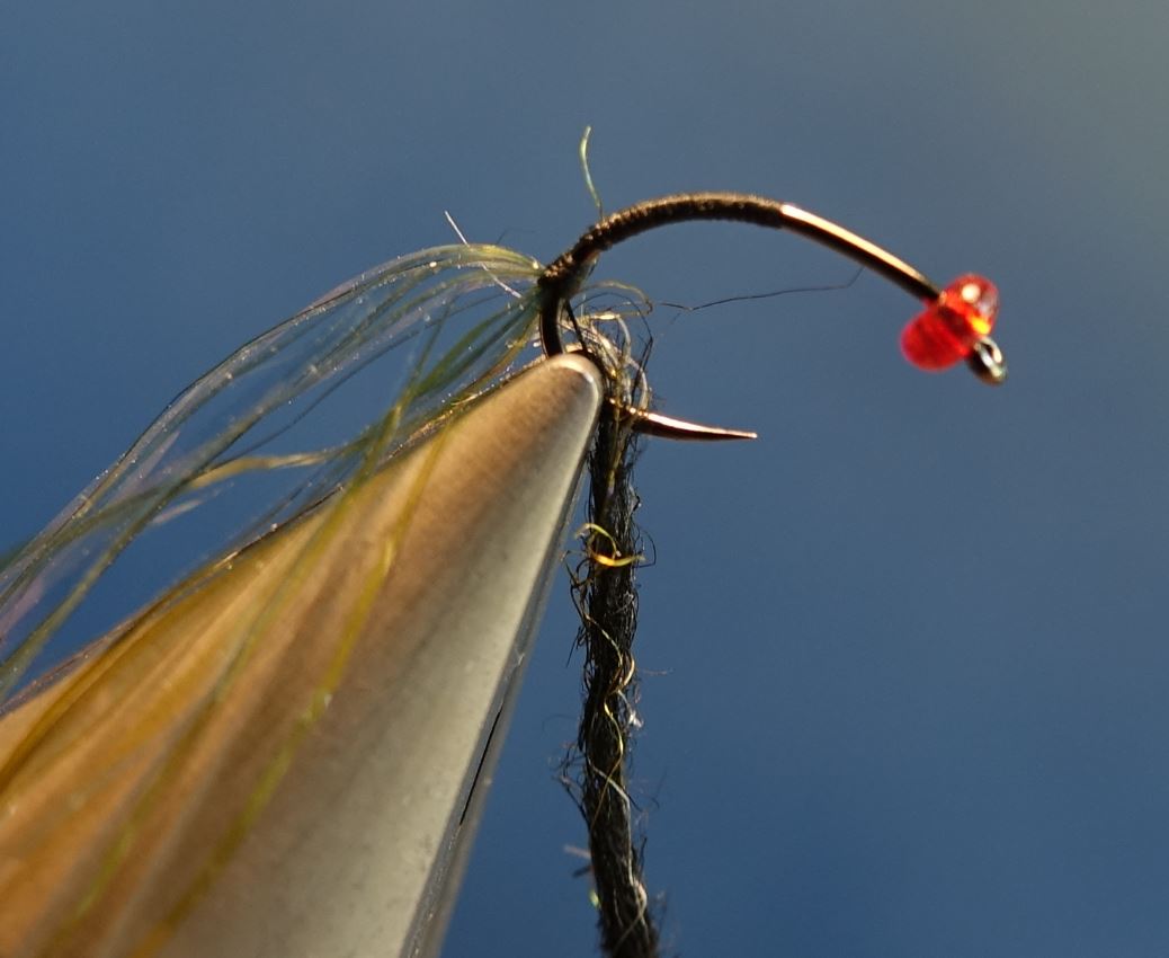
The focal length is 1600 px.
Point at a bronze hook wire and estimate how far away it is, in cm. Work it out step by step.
Pixel: (728, 210)
Edges: (545, 273), (997, 346)
Size in the image = √((997 - 545)² + (346 - 273)²) = 458 px
Actual size ≈ 1.0 cm
Depth = focal length × actual size / size in the image = 1600 × 1.0 / 458 = 3.5 cm
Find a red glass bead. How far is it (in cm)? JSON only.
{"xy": [952, 322], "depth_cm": 3.4}
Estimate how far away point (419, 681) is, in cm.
2.8
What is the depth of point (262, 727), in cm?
2.7
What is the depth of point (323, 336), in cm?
3.7
